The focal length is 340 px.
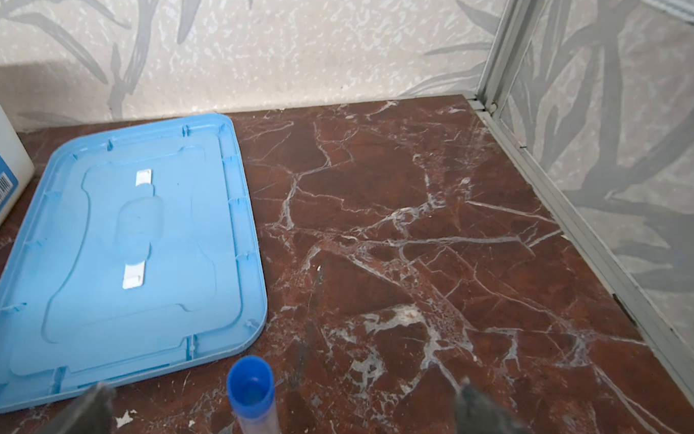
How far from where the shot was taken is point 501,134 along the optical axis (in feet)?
1.67

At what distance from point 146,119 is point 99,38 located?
0.402ft

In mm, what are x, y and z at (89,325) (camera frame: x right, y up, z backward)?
(-227, -91, -268)

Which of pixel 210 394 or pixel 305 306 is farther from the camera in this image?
pixel 305 306

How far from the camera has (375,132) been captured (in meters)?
0.49

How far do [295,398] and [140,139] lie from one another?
1.241 ft

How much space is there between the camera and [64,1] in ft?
1.28

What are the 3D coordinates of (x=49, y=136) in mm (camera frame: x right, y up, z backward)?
(-450, 114, -440)

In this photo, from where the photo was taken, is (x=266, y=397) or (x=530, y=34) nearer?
(x=266, y=397)

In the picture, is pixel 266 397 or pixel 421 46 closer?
pixel 266 397

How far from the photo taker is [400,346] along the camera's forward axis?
29.8 cm

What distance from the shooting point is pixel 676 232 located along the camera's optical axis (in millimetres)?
381

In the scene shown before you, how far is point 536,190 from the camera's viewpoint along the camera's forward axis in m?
0.44

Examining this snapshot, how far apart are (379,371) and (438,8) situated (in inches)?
18.15

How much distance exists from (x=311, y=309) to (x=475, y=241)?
0.18 meters

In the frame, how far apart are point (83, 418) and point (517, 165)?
1.575 ft

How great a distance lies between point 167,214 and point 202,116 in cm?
16.7

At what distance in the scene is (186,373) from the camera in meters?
0.26

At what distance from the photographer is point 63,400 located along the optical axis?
23.6cm

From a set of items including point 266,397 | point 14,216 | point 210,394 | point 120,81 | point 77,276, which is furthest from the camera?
point 120,81

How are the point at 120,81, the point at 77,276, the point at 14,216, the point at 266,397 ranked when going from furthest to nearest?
the point at 120,81 > the point at 14,216 > the point at 77,276 > the point at 266,397

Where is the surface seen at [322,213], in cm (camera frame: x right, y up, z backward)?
(-3.1, 0.3, -38.4)

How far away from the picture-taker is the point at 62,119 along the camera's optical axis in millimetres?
490
